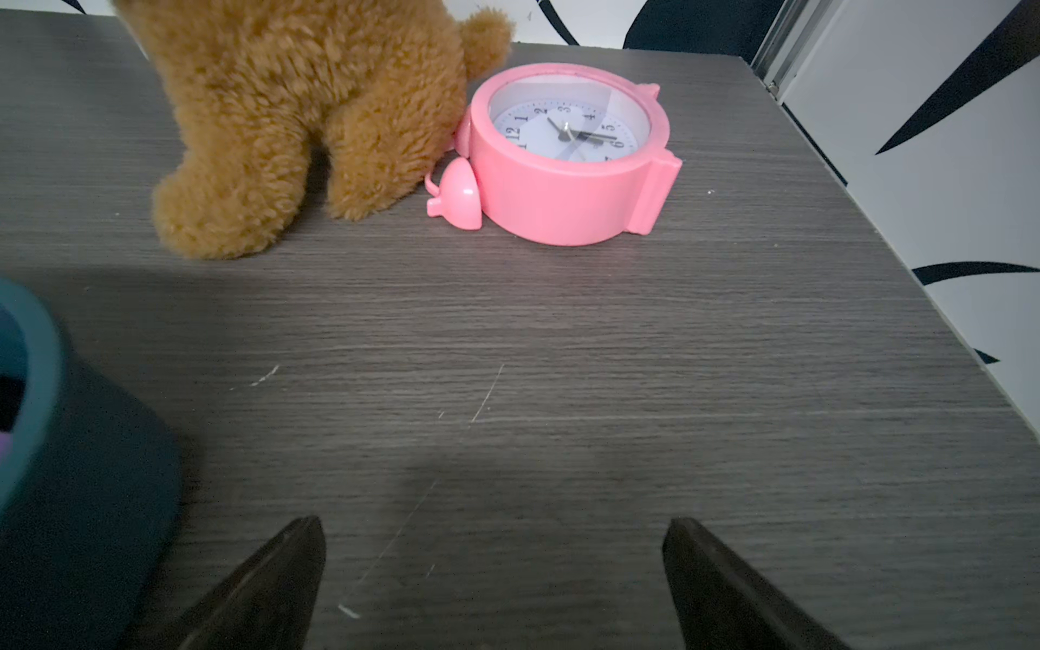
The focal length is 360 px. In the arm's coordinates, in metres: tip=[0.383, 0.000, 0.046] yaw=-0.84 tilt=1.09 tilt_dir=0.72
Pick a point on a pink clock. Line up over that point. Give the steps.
Pink clock: at (565, 168)
Where the gripper would land: (501, 551)
Gap right in the picture ≈ 0.026 m
Gap up in the picture ≈ 0.139 m
Picture right, in the arm's axes = (cos(yaw), sin(yaw)) = (cos(-0.84), sin(-0.84)) = (0.667, -0.745)
Picture up, in the arm's axes = (-sin(yaw), cos(yaw)) = (0.745, 0.667)
Move = gap right × picture right + gap up × picture up = 0.026 × (0.667, -0.745) + 0.139 × (0.745, 0.667) = (0.121, 0.073) m
Target = tip + move = (0.383, 0.000) + (0.121, 0.073) = (0.504, 0.073) m
Length of the move = √(0.121² + 0.073²) = 0.141 m
Lined up already (within 0.02 m)? 0.141 ≥ 0.02, so no
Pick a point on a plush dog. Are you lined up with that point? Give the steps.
Plush dog: at (283, 75)
Where the gripper would land: (501, 551)
Gap right in the picture ≈ -0.094 m
Gap up in the picture ≈ 0.153 m
Picture right, in the arm's axes = (cos(yaw), sin(yaw)) = (cos(-0.84), sin(-0.84)) = (0.667, -0.745)
Picture up, in the arm's axes = (-sin(yaw), cos(yaw)) = (0.745, 0.667)
Move = gap right × picture right + gap up × picture up = -0.094 × (0.667, -0.745) + 0.153 × (0.745, 0.667) = (0.051, 0.172) m
Target = tip + move = (0.383, 0.000) + (0.051, 0.172) = (0.434, 0.172) m
Length of the move = √(0.051² + 0.172²) = 0.179 m
Lined up (within 0.02 m)? 0.179 ≥ 0.02, so no
